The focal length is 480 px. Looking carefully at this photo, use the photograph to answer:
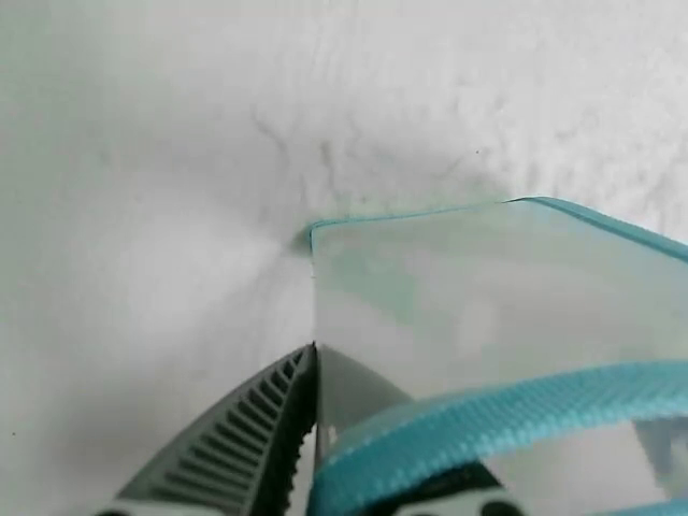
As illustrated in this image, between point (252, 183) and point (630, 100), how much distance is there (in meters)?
0.210

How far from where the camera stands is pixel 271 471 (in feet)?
0.299

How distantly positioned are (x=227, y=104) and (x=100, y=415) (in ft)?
0.610

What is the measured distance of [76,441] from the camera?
27.3cm

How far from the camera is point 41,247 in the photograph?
268 mm

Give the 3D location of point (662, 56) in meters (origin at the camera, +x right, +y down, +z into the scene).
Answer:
(0.172, -0.110, 0.262)

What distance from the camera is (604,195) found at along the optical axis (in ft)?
0.871

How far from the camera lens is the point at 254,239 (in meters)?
0.267

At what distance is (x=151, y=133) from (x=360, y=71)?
0.119 meters

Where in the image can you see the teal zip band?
[516, 414]

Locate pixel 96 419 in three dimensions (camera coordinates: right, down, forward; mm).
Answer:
(-139, 90, 272)

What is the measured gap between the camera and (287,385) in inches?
4.57

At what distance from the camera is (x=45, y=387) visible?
0.271 m

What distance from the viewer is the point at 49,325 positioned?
0.885 ft

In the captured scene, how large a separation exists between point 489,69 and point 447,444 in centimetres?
23.4
